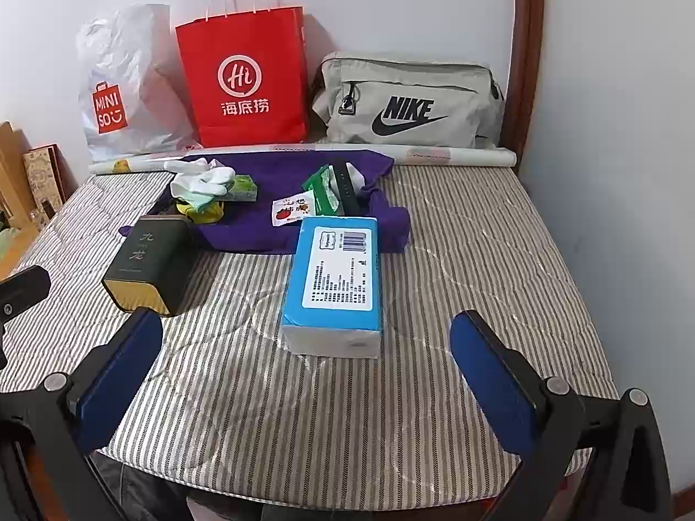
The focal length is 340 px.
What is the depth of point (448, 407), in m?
0.261
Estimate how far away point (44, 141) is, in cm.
81.6
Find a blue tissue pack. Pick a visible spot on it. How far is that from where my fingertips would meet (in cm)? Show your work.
Where the fingertips would meet: at (309, 306), depth ~ 12.9 cm
Blue tissue pack: at (339, 274), depth ~ 32.9 cm
Ahead = object depth - fingertip depth = 32.9 - 12.9 = 20.0 cm
Right of the fingertips ~ 3.1 cm
Down from the fingertips ~ 2.4 cm
Total distance = sqrt(ahead**2 + right**2 + down**2) = sqrt(20.0**2 + 3.1**2 + 2.4**2) = 20.4 cm
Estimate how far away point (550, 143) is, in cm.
58.0
